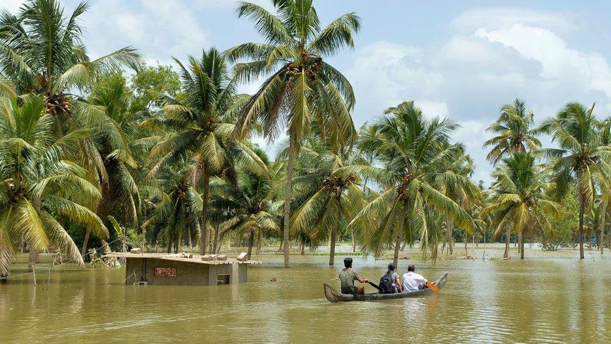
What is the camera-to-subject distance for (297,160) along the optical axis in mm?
39031

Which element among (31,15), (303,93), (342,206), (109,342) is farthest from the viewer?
(342,206)

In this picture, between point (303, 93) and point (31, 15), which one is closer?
point (31, 15)

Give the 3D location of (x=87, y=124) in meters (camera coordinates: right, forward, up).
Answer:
(-8.37, 26.25, 1.83)

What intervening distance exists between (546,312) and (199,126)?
21361mm

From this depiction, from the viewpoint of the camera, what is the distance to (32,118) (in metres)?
20.6

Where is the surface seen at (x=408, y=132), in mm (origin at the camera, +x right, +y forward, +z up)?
(4353, 28828, 1667)

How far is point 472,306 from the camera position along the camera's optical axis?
1812 centimetres

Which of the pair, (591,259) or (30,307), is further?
(591,259)

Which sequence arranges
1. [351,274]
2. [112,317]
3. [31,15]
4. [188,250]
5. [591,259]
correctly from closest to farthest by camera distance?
[112,317] → [351,274] → [31,15] → [591,259] → [188,250]

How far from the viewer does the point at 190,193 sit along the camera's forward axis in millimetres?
41156

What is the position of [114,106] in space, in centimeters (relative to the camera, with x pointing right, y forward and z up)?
(-950, 3400, 328)

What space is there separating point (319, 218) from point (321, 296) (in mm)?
15200

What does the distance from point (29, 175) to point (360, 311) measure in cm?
1115

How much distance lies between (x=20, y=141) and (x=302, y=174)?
21.1m

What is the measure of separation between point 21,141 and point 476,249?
2599 inches

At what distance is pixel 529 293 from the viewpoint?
71.2 feet

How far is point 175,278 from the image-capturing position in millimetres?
24328

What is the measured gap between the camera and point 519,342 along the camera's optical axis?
12383mm

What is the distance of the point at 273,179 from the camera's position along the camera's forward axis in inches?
1729

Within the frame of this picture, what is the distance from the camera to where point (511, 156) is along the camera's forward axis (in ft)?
163

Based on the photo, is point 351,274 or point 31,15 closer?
point 351,274

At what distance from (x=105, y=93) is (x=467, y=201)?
25.1 meters
